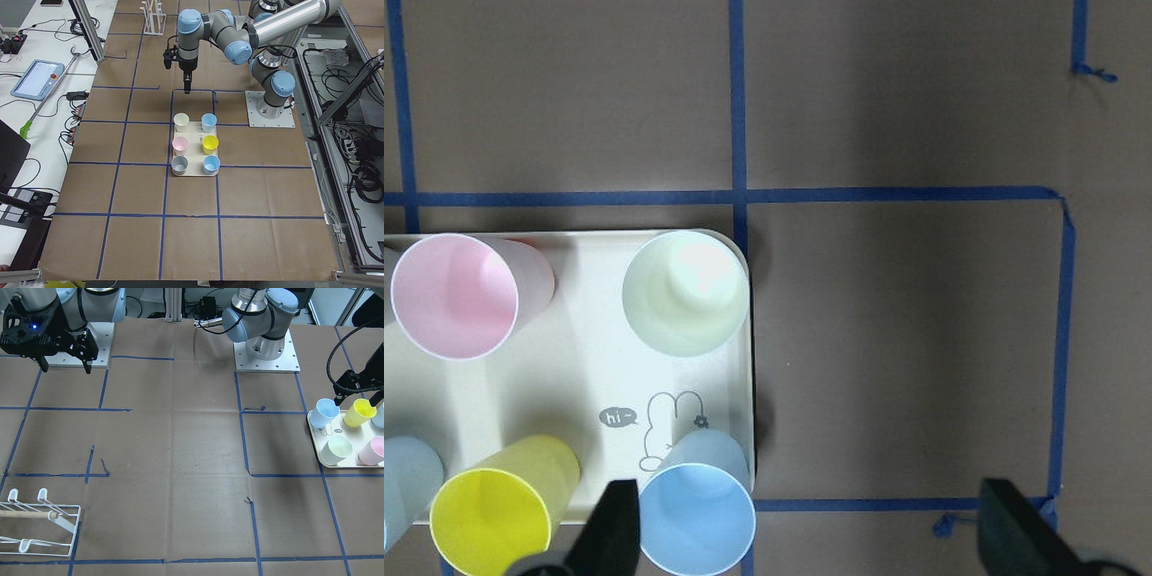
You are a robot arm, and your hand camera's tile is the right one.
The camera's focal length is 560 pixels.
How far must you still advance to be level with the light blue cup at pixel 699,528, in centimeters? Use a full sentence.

Measured along the approach axis, the fingertips are short of the light blue cup at pixel 699,528 by 21.3 centimeters.

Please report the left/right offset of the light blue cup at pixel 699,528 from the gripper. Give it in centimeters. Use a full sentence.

With respect to the gripper tips, the lateral displacement of the light blue cup at pixel 699,528 is 6.4 centimeters left.

